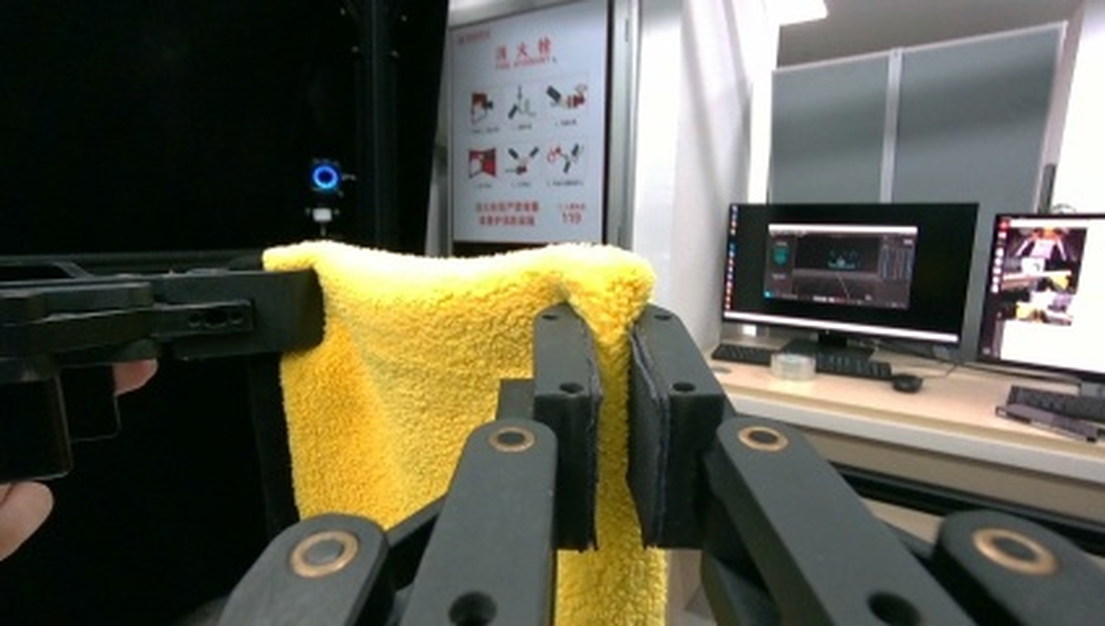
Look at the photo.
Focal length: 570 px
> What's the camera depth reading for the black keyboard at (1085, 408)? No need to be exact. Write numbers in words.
one hundred twelve centimetres
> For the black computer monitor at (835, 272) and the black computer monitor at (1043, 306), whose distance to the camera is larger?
the black computer monitor at (835, 272)
